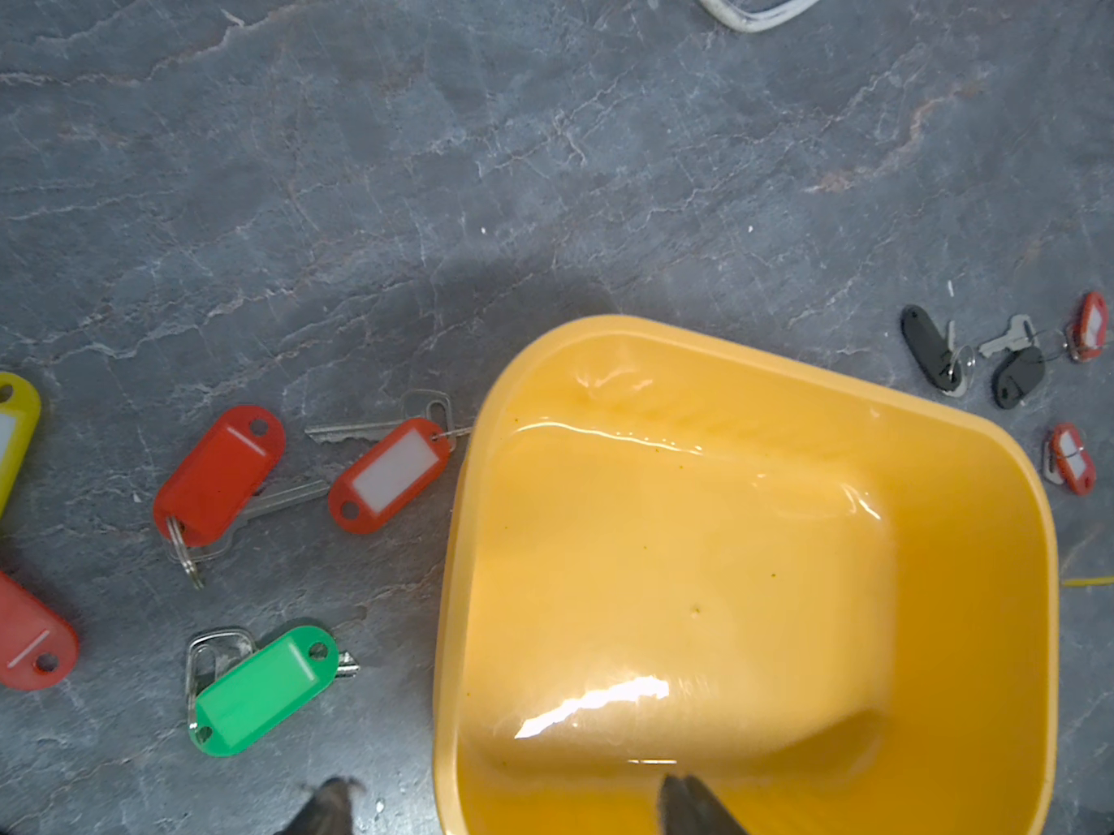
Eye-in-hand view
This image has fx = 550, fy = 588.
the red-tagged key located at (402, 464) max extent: 5 cm.
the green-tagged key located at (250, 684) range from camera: 18 cm.
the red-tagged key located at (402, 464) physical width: 2 cm.
